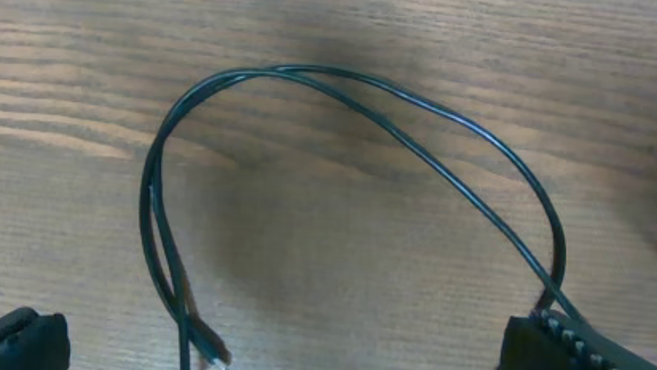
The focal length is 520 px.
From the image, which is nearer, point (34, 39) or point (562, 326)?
point (562, 326)

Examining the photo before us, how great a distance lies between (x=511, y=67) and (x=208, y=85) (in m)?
0.18

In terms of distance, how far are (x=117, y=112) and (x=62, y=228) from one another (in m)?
0.07

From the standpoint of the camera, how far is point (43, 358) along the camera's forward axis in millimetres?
98

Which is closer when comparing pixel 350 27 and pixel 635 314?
pixel 635 314

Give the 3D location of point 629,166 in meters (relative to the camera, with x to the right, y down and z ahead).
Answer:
(0.167, -0.011, 0.301)

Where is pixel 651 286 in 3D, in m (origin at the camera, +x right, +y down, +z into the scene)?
(0.167, 0.052, 0.283)

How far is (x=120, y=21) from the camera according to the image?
0.30m

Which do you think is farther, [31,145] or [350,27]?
[350,27]

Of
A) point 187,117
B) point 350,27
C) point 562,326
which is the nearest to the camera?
point 562,326

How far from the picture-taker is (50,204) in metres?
0.27

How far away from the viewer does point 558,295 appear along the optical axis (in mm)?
276

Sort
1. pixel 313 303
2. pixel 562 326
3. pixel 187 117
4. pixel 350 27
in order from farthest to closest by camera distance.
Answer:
pixel 350 27
pixel 187 117
pixel 313 303
pixel 562 326

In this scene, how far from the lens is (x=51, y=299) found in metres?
0.26

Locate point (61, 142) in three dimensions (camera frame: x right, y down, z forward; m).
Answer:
(-0.151, -0.024, 0.281)

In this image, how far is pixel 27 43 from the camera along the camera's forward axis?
0.30 metres

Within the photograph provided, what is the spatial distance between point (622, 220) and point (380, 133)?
13.8 centimetres

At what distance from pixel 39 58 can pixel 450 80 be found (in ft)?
0.81

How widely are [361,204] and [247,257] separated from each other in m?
0.07

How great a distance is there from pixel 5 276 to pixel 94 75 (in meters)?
0.12

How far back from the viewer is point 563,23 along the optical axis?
1.069ft

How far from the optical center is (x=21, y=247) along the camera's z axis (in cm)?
26.3

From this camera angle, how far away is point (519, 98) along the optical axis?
30.9 centimetres
